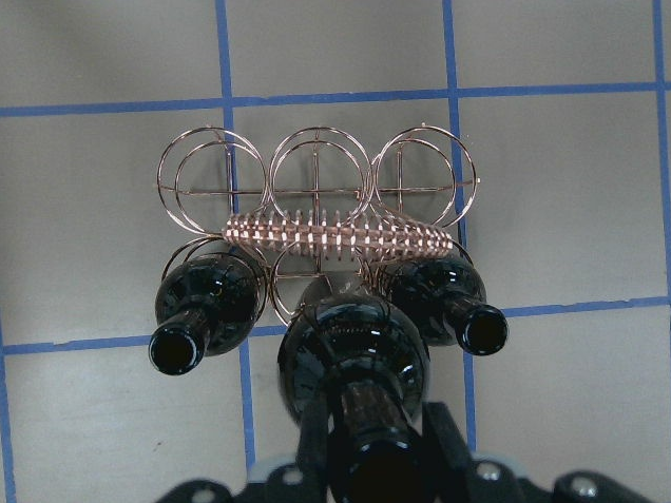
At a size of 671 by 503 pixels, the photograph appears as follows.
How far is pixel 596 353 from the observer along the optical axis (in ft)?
1.755

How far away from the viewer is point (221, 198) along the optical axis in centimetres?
50.3

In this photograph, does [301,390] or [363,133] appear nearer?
[301,390]

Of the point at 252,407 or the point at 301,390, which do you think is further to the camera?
the point at 252,407

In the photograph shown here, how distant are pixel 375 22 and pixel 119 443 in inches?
20.07

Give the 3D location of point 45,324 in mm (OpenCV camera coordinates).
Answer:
(-292, 74, 496)

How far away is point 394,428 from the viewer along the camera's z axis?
0.463 ft

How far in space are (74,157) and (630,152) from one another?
0.588 meters

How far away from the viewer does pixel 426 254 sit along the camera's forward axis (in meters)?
0.203

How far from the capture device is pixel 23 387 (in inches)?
19.54

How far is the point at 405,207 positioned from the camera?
51.6 cm

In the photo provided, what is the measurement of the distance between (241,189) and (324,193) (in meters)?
0.086

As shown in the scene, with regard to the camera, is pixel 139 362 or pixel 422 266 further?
pixel 139 362

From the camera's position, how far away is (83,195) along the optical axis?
494 millimetres

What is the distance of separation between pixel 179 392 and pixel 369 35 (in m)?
0.421

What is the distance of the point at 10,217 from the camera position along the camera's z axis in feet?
1.607

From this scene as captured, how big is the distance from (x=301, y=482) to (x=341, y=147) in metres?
0.426

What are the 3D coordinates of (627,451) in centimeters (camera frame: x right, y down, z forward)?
(32.8, 22.6, 54.1)

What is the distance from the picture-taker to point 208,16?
0.496 meters

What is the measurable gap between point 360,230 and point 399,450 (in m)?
0.090

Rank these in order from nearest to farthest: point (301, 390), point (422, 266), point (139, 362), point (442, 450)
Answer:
point (442, 450) → point (301, 390) → point (422, 266) → point (139, 362)

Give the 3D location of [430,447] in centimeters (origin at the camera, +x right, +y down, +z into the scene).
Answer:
(2.5, 5.2, 12.9)

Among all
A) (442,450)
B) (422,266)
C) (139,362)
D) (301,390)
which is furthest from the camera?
(139,362)
